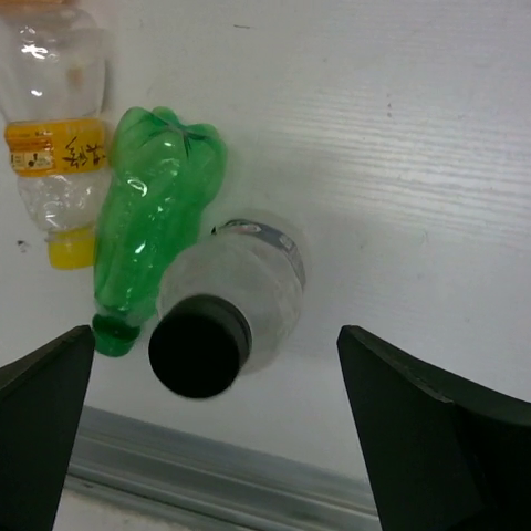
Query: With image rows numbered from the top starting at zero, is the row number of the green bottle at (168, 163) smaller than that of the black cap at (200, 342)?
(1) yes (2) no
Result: (1)
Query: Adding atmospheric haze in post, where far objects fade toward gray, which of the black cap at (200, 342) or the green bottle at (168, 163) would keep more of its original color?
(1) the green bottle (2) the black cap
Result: (2)
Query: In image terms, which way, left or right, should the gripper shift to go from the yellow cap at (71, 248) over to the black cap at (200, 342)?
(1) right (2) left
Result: (1)
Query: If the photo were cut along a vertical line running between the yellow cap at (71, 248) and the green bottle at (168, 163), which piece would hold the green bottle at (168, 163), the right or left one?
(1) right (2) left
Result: (1)
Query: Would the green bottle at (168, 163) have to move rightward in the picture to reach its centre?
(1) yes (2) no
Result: (1)
